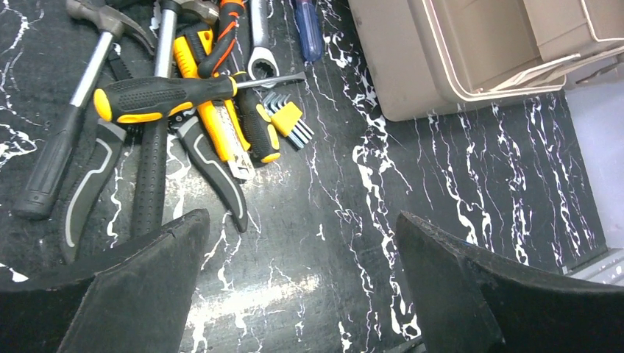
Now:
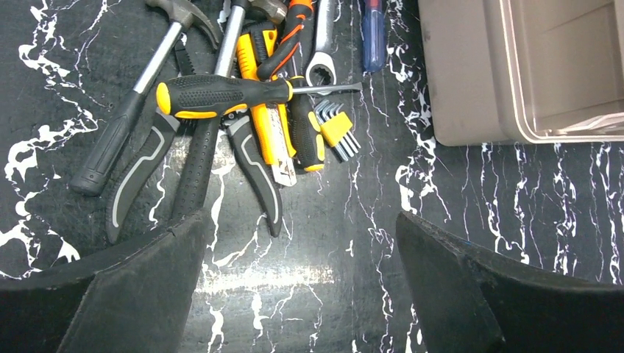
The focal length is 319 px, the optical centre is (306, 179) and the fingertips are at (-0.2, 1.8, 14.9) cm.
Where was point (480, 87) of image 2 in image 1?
[414, 59]
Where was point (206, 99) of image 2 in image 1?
[147, 100]
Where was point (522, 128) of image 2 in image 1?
[457, 89]
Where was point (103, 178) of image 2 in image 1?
[49, 198]
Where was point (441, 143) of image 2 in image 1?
[389, 119]
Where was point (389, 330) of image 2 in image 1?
[373, 306]
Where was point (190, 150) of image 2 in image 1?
[140, 157]
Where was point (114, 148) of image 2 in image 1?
[57, 166]
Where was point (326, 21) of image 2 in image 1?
[260, 17]
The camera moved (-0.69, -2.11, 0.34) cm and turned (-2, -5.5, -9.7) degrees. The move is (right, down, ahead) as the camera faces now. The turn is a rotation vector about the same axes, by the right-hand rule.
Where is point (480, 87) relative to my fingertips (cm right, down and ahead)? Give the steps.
In image 1: (414, 59)
Lens distortion: small
Without the rotation = (414, 59) rotated by (2, 5.5, 9.7) degrees = (472, 65)
Parallax in y = 65 - 87 = -22 px
Pixels from centre = 65 - 179 = -114 px
Depth = (focal length · move down - pixels from centre · move ahead) / parallax = (319 · (-2.11) - (-114) · 0.34) / (-22) = (-673.09 - (-38.76)) / (-22) = -634.33 / (-22) = 28.8 cm
Right of the camera ≈ 15.9 cm
Down from the camera ≈ -8.5 cm
Offset = (right, down, depth) - fingertips = (15.9, -8.5, 28.8) - (-0.2, 1.8, 14.9) = (16.1, -10.3, 13.9) cm
Is that point where the fingertips would close? no
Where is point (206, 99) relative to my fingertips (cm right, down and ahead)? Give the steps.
In image 1: (147, 100)
Lens distortion: small
Without the rotation = (147, 100) rotated by (2, 5.5, 9.7) degrees = (198, 69)
Parallax in y = 69 - 99 = -30 px
Pixels from centre = 69 - 179 = -110 px
Depth = (focal length · move down - pixels from centre · move ahead) / parallax = (319 · (-2.11) - (-110) · 0.34) / (-30) = (-673.09 - (-37.4)) / (-30) = -635.69 / (-30) = 21.2 cm
Right of the camera = (x - centre x) · depth / focal length = (206 - 306) · 21.2 / 319 = -6.6 cm
Down from the camera = (y - centre y) · depth / focal length = (99 - 179) · 21.2 / 319 = -5.3 cm
Offset = (right, down, depth) - fingertips = (-6.6, -5.3, 21.2) - (-0.2, 1.8, 14.9) = (-6.4, -7.1, 6.3) cm
Is that point where the fingertips would close? no
